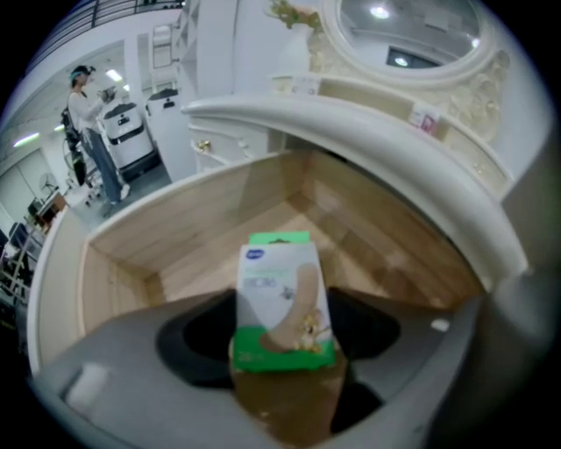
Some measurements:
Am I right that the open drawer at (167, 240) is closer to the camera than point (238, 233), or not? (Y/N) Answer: Y
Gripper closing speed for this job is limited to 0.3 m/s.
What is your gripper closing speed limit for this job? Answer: 0.3 m/s
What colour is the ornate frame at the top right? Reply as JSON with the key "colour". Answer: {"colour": "white"}
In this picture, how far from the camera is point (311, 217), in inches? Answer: 7.2 inches
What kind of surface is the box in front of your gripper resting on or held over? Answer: It is at the wooden bottom of an open drawer.
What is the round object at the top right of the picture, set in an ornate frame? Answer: A mirror
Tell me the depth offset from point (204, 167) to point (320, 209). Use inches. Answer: -5.3 inches
